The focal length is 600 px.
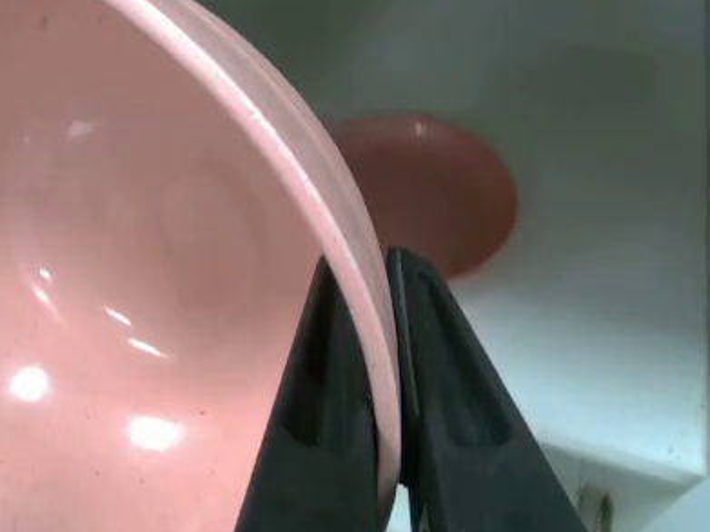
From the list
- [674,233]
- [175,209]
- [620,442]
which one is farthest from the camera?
[674,233]

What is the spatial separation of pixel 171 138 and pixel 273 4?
21.48 inches

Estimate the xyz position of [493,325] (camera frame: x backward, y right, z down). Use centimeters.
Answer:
(-34.9, 8.0, 3.5)

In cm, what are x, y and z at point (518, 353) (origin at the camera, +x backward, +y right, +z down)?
(-33.5, 9.1, 4.9)

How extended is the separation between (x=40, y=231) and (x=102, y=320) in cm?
2.9

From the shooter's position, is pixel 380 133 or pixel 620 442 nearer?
pixel 620 442

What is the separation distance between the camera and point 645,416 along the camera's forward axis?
1.003ft

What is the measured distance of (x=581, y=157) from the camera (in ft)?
1.48

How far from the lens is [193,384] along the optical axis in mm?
159

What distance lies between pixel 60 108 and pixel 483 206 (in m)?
0.29

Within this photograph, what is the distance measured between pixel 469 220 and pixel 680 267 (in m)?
0.13

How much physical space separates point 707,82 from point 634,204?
160 millimetres

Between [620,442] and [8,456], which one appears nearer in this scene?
[8,456]

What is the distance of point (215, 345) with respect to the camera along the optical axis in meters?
0.16

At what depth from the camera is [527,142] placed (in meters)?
0.47

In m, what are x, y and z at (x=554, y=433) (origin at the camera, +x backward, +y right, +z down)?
(-0.305, 0.102, 0.086)

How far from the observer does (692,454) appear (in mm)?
292

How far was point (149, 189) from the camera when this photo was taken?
14.7 centimetres

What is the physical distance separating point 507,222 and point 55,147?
291mm

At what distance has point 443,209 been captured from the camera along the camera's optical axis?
0.40 meters

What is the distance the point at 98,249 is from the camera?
157 mm

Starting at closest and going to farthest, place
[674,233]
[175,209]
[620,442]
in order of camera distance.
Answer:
1. [175,209]
2. [620,442]
3. [674,233]

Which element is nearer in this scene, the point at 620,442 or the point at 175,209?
the point at 175,209
